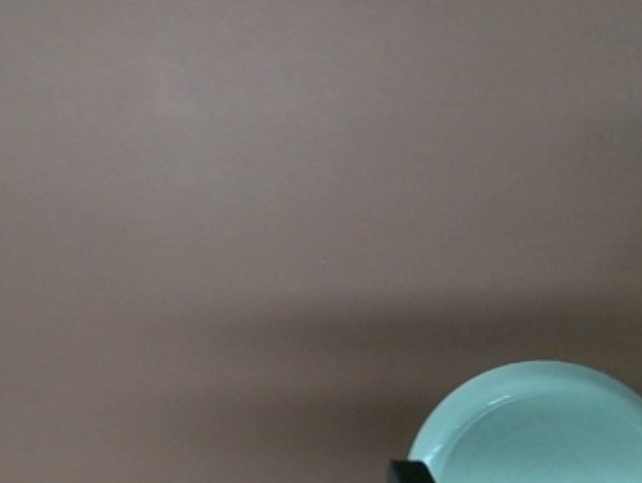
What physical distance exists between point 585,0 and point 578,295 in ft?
0.63

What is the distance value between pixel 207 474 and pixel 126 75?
11.25 inches

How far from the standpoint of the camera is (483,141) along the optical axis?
0.50 m

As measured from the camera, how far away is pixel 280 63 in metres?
0.50

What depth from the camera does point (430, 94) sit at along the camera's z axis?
1.643 feet

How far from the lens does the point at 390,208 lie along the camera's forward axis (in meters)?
0.51

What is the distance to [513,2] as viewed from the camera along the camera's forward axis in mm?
496

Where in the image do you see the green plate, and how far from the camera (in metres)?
(553, 463), 0.499 metres

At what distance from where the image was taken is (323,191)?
0.51 metres

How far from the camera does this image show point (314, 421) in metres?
0.52

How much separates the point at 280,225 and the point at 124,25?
17.7cm

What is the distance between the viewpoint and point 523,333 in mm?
515

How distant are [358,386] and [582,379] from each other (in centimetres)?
14.2

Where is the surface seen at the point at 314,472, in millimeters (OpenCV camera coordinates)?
(-6, 159, 521)

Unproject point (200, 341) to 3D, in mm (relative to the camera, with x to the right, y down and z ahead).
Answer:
(-85, 69, 513)
